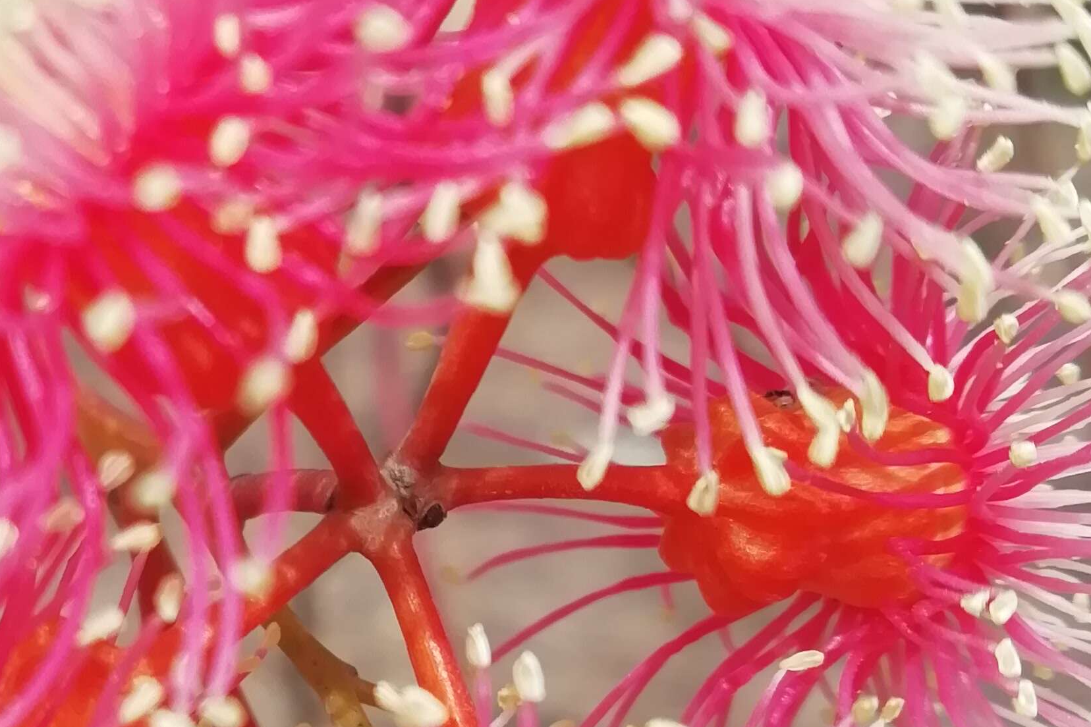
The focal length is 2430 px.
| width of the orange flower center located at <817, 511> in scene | 0.008 m. |
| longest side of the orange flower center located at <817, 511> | 0.012 m. |
